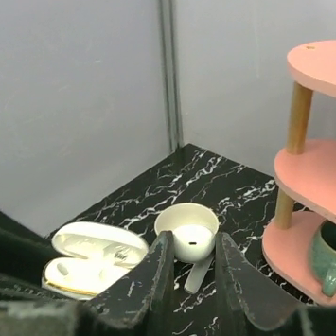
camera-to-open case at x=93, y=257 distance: 20 centimetres
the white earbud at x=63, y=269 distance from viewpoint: 20 centimetres
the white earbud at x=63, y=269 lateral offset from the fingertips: 7 centimetres to the left
